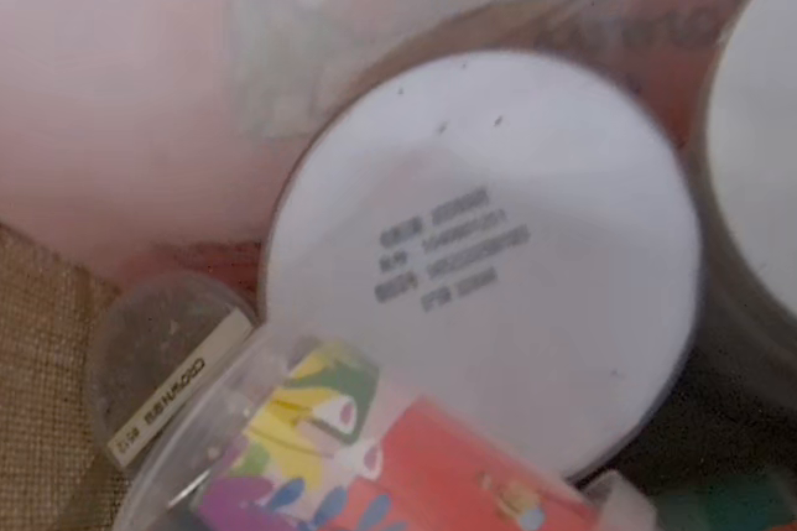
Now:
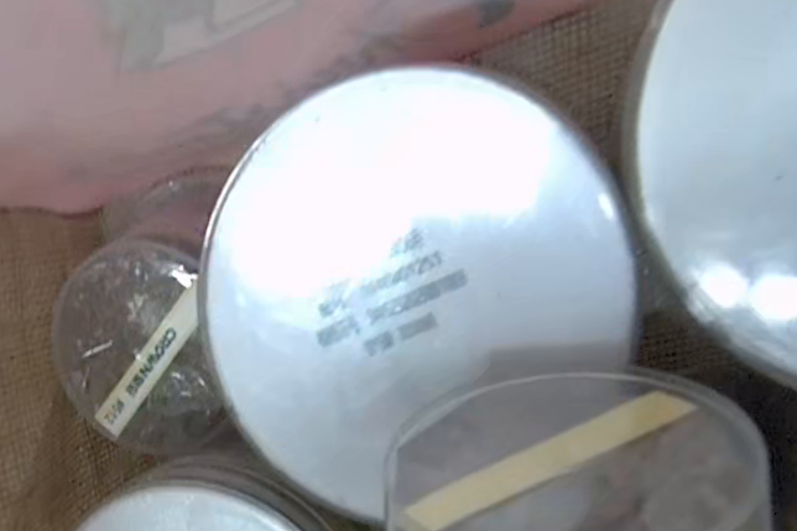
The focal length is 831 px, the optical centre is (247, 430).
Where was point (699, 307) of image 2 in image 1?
moved
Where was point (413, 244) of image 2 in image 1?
moved
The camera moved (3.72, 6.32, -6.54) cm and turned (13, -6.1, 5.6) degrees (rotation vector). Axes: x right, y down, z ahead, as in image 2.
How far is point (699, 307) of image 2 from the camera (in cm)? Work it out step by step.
Match in image 1: it moved, so can't triangulate
Depth ≈ 13.7 cm
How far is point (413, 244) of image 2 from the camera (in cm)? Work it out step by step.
Match in image 1: it moved, so can't triangulate
Depth ≈ 15.3 cm
